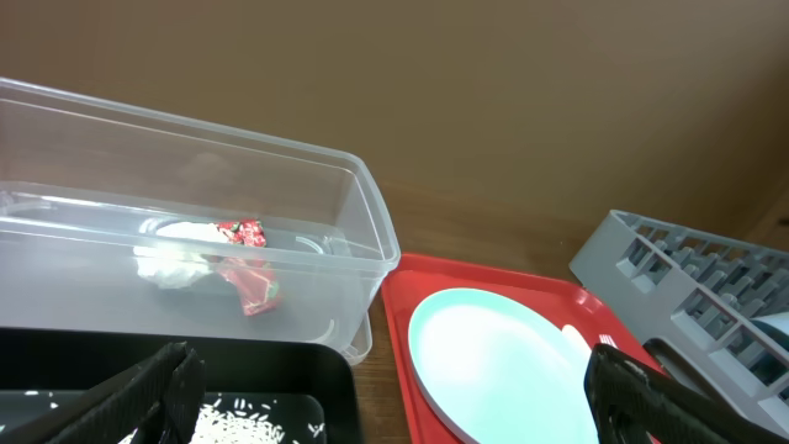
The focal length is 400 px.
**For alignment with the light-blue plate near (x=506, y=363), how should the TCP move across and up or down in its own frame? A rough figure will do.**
right by 10 cm; down by 20 cm

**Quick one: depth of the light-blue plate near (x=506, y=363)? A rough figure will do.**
36 cm

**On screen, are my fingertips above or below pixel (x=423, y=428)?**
above

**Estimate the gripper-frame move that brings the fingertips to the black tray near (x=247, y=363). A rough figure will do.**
left by 9 cm; down by 12 cm; forward by 12 cm

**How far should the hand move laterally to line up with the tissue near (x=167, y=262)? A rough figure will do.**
left by 13 cm

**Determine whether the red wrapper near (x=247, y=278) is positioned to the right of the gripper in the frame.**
no

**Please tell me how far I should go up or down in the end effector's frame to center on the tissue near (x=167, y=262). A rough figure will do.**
down by 5 cm

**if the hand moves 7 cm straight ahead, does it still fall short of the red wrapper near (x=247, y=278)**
yes

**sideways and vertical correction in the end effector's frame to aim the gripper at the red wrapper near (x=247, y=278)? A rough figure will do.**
left by 9 cm; down by 6 cm

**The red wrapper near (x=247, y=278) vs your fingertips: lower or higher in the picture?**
higher

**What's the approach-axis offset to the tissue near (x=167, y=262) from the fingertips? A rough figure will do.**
12 cm

